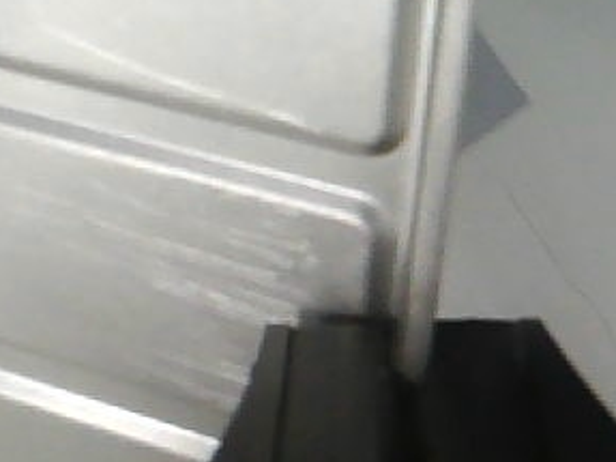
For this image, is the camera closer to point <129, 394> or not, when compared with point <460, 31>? no
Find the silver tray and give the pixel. <50, 35>
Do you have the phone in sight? no
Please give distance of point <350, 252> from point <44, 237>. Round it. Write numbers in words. four centimetres
